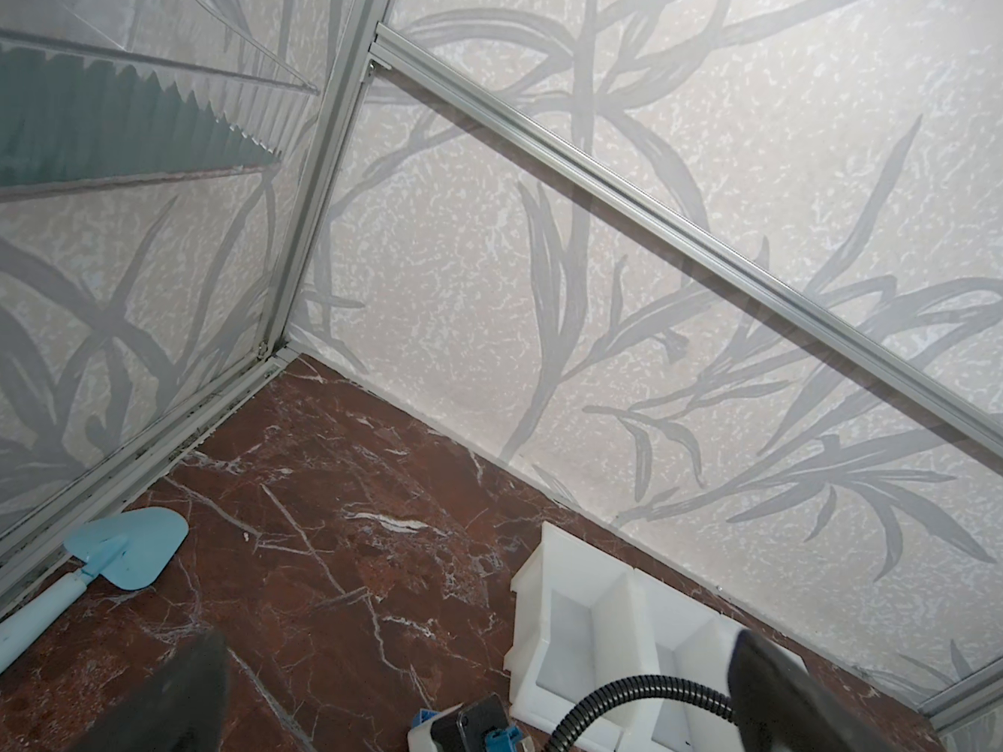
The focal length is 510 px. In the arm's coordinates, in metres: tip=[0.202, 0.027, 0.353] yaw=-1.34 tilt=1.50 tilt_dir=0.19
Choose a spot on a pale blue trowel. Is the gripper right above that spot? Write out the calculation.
Pale blue trowel: at (125, 548)
Spot straight below the gripper: below the picture
Error right in the picture ≈ -0.136 m
Error up in the picture ≈ 0.222 m
Picture right, in the arm's axes = (cos(yaw), sin(yaw)) = (cos(-1.34), sin(-1.34)) = (0.229, -0.973)
Picture up, in the arm's axes = (-sin(yaw), cos(yaw)) = (0.973, 0.229)
Move = error right · picture right + error up · picture up = -0.136 · (0.229, -0.973) + 0.222 · (0.973, 0.229) = (0.185, 0.183) m
Goal = tip + move = (0.202, 0.027) + (0.185, 0.183) = (0.387, 0.210) m
Distance to move = √(0.185² + 0.183²) = 0.260 m
Lined up (within 0.02 m)? 0.260 ≥ 0.02, so no
